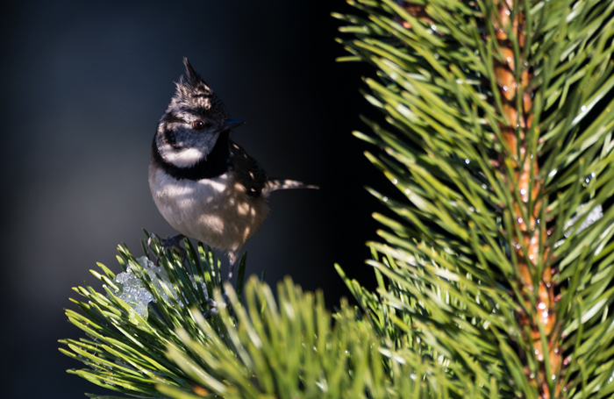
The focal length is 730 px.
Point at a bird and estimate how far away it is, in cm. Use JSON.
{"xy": [208, 172], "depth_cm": 30.0}
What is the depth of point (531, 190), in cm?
13.8
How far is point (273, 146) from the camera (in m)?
0.402
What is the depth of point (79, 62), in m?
0.371
